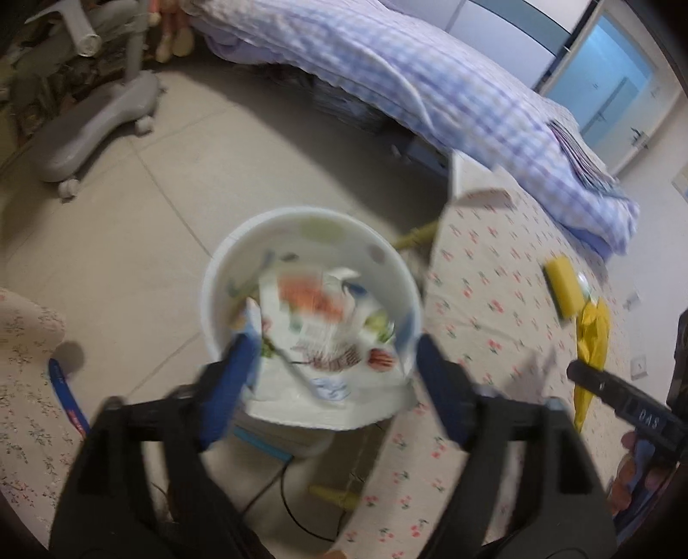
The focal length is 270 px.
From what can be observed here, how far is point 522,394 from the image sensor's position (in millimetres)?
199

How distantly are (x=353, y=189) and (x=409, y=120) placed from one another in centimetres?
25.8

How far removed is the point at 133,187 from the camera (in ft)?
1.730

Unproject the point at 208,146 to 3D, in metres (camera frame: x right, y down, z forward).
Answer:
(-0.365, -0.362, 0.647)

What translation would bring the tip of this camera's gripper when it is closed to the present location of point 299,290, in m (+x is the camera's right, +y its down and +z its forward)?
(-0.031, -0.017, 0.111)

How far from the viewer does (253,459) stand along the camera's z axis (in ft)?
1.217

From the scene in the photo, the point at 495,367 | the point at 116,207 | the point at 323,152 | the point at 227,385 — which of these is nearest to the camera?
the point at 227,385

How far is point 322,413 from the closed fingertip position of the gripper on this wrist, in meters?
0.080

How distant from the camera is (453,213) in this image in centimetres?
29.6

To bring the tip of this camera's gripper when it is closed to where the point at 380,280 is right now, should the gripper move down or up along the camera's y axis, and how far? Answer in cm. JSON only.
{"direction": "up", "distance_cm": 2.6}

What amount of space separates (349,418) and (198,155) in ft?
2.422

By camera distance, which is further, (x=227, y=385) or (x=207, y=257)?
(x=207, y=257)

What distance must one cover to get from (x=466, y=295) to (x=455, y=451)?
0.152m

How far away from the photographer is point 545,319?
25.5cm

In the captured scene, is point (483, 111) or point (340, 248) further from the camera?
point (483, 111)

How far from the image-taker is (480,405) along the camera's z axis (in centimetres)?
6.4

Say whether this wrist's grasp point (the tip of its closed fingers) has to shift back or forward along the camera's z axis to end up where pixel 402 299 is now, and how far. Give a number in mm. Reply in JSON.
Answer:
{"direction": "forward", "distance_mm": 110}

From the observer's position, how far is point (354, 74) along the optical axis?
19.45 inches

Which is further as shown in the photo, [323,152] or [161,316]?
[323,152]

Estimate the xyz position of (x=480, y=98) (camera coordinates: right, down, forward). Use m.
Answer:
(0.299, -0.351, 0.391)

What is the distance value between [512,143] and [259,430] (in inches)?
25.58

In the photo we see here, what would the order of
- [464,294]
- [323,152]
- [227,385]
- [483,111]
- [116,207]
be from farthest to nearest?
[323,152] → [116,207] → [483,111] → [464,294] → [227,385]

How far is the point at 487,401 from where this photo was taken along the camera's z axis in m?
0.064

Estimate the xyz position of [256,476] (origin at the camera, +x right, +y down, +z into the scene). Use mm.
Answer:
(-139, 371, 356)

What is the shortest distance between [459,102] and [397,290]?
1.452 feet

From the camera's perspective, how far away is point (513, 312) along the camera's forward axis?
243 millimetres

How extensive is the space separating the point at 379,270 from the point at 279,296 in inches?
3.98
